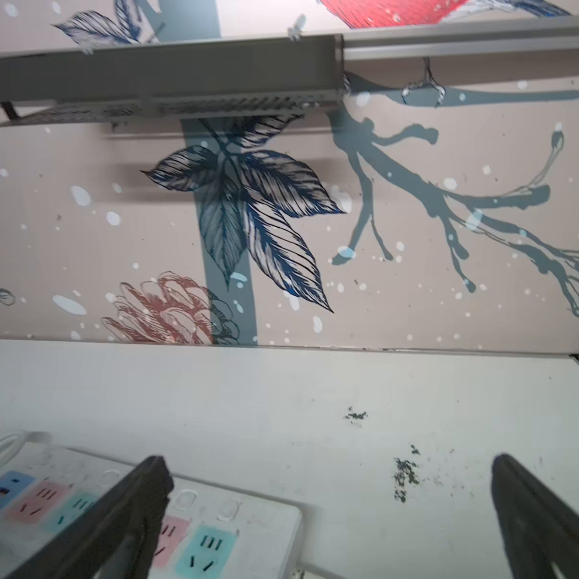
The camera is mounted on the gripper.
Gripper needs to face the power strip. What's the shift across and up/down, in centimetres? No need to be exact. 7 cm left; 19 cm down.
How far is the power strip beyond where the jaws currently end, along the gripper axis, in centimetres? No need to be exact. ~8 cm.
